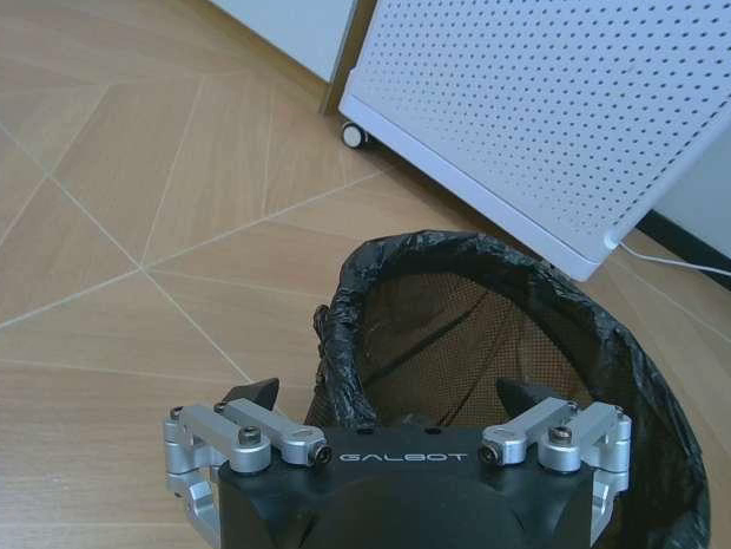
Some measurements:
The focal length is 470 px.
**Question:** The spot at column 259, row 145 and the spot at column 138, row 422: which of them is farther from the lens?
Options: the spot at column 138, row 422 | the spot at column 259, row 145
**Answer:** the spot at column 259, row 145

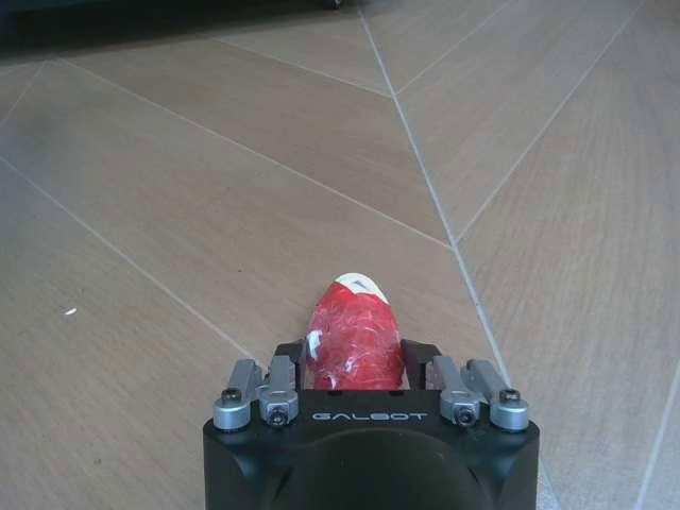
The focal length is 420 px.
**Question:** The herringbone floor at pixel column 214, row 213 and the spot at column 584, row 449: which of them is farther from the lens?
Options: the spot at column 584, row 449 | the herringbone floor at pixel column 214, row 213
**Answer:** the herringbone floor at pixel column 214, row 213

